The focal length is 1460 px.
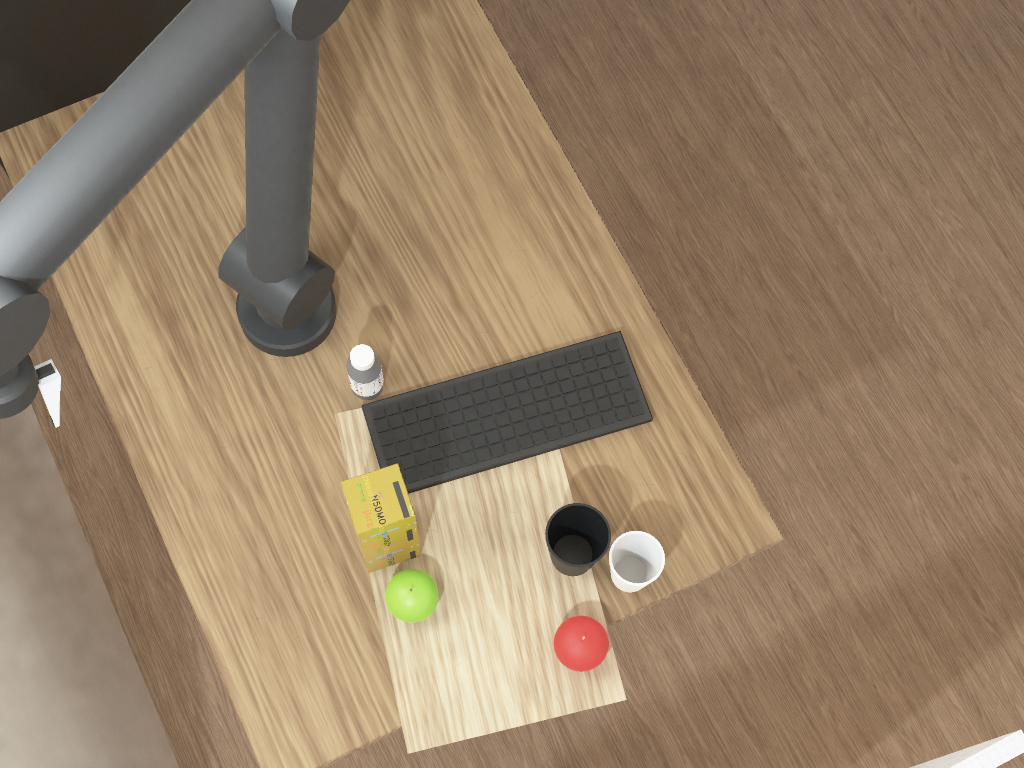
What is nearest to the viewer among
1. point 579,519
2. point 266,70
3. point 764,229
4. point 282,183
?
point 266,70

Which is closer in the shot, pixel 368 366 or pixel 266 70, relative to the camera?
pixel 266 70

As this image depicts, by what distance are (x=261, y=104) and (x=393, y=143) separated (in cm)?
55.4

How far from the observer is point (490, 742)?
266.4cm

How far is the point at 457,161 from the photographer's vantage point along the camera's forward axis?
2.039 m

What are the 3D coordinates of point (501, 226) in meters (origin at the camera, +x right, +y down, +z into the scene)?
(-0.014, -0.217, 2.006)

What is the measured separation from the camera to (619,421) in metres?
1.897

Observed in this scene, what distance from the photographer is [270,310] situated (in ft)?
5.911

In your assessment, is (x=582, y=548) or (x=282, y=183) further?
(x=582, y=548)

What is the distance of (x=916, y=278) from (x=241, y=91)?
1.553 meters

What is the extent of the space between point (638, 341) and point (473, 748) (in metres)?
1.038

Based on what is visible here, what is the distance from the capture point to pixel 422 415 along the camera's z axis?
1889 mm

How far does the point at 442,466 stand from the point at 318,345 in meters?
0.239

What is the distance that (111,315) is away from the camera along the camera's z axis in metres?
1.945

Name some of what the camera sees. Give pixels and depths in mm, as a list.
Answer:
- box (382,517): 1655 mm

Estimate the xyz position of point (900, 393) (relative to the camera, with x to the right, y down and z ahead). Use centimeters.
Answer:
(77.9, 1.9, 292.1)

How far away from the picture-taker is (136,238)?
6.511 feet

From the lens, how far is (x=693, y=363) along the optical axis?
2.931 metres
